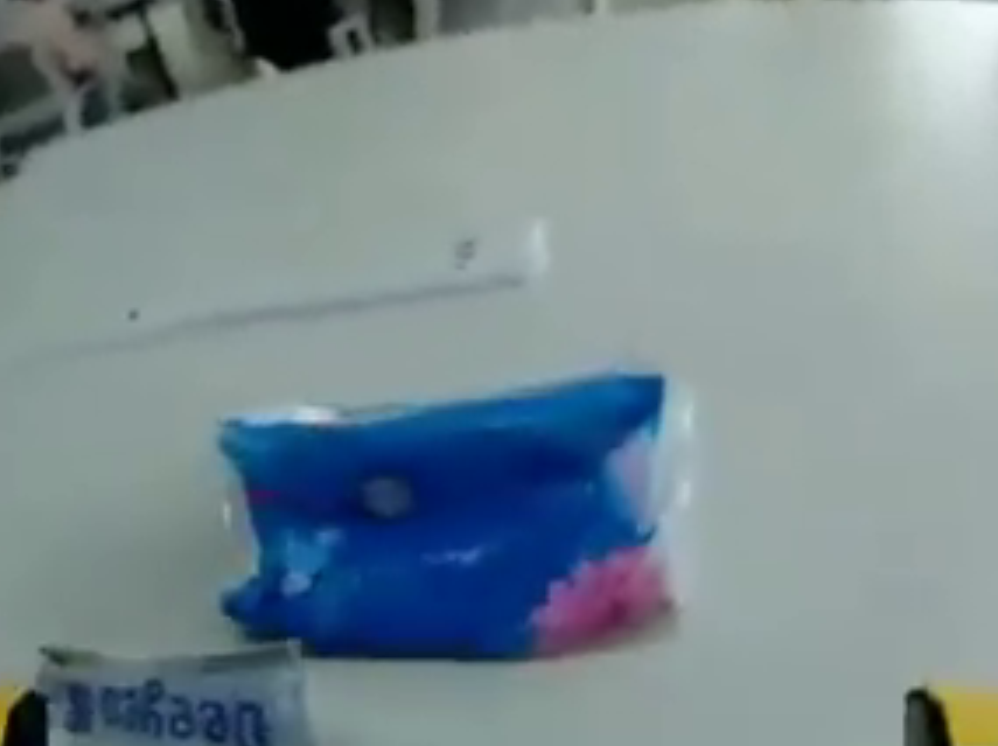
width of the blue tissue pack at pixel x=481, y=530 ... 7.1 centimetres.
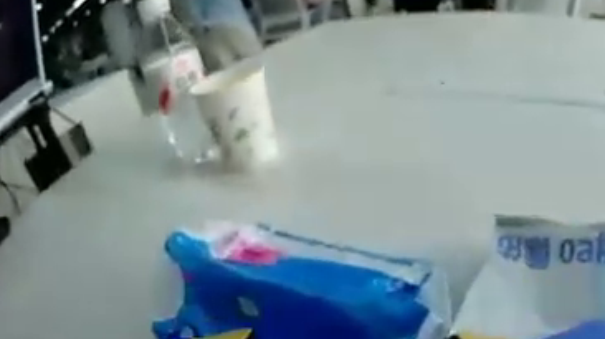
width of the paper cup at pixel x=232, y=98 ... 5.2 centimetres.
